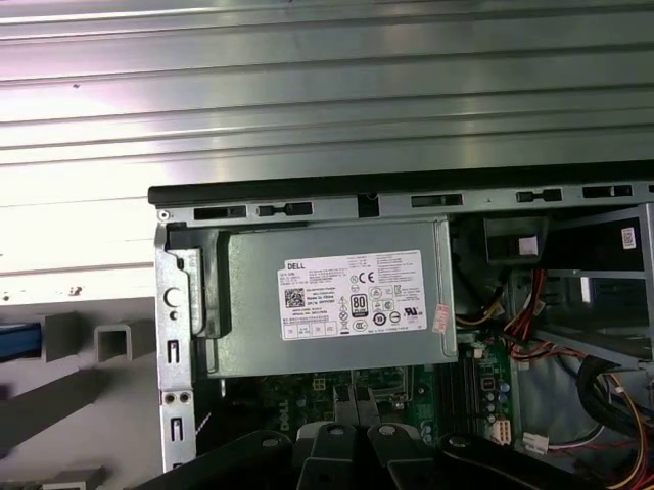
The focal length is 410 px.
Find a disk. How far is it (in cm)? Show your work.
Pixel: (18, 343)
Edges: (18, 325), (22, 358)
Size in pixels = sqrt((22 - 18)^2 + (358 - 325)^2) = 33 px
True size ≈ 2.6 cm
Distance = focal length * true size / size in pixels = 410 * 2.6 / 33 = 32.3 cm
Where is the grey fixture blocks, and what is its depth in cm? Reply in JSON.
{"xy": [113, 343], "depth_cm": 34.0}
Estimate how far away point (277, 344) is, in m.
0.214
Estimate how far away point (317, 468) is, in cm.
8.9
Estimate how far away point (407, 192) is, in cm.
20.9
